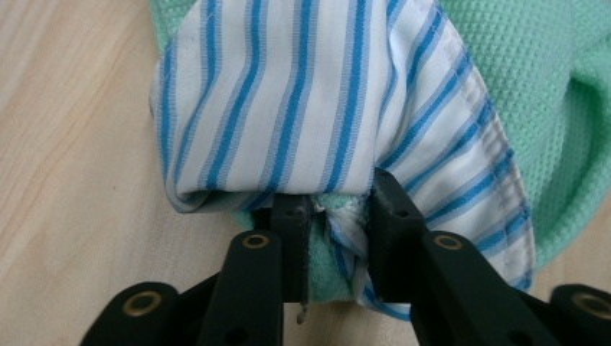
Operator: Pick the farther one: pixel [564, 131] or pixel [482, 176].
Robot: pixel [564, 131]
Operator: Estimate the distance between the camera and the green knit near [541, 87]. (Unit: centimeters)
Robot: 9.9
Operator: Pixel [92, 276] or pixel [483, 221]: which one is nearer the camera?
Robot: pixel [483, 221]
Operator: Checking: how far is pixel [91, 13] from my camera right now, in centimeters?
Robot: 12.3
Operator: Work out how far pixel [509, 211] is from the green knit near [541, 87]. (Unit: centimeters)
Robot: 4.6
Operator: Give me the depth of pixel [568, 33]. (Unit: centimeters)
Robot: 10.5
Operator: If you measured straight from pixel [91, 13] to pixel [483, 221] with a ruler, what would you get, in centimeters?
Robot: 15.9
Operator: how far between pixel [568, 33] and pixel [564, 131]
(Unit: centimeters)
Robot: 3.3
